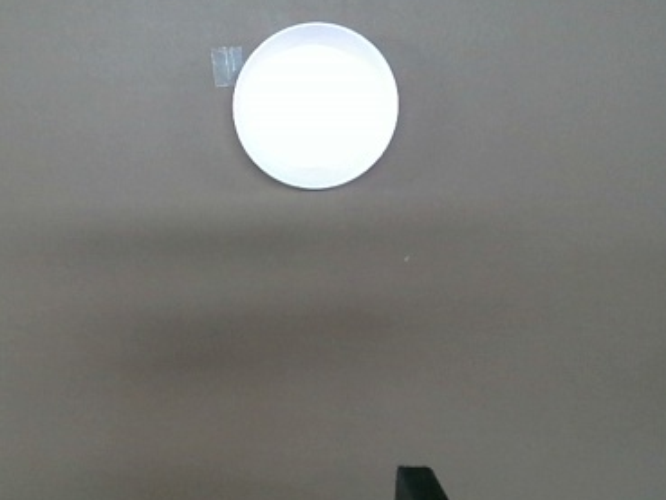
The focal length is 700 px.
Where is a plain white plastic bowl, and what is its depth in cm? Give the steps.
Location: (316, 98)
Opposite edges: (278, 32), (352, 179)
Size in the image = √((352 - 278)² + (179 - 32)²) = 165 px
True size ≈ 12.6 cm
Depth = focal length × true size / size in the image = 700 × 12.6 / 165 = 53.5 cm
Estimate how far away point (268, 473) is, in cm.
59.9
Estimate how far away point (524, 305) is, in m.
0.569
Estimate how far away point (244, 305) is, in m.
0.577
